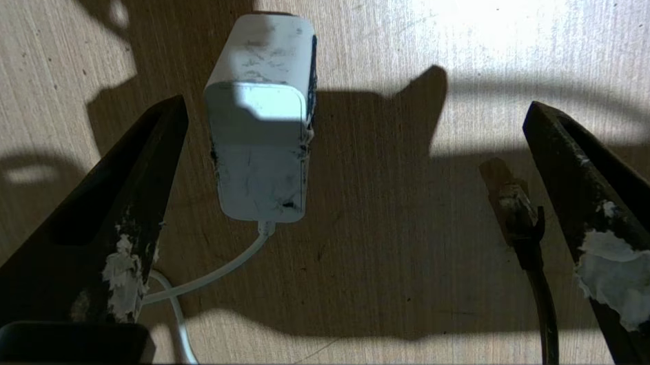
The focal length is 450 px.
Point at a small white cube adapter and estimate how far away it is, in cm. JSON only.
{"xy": [260, 128], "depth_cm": 12.4}
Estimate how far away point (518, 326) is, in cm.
22.2
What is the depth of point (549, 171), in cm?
11.7
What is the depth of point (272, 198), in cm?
13.8
